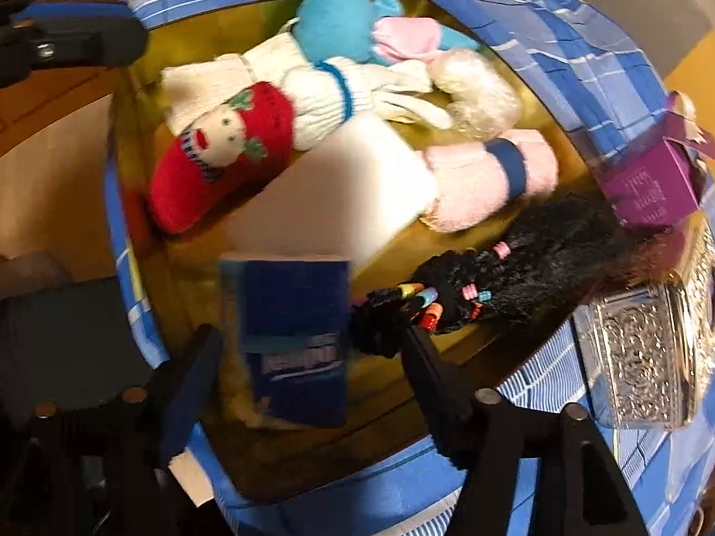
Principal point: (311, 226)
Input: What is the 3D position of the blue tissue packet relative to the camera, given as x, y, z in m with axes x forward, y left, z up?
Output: (0.121, 0.005, -0.036)
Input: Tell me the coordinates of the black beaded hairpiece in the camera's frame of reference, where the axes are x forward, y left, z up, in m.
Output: (0.130, -0.095, -0.015)
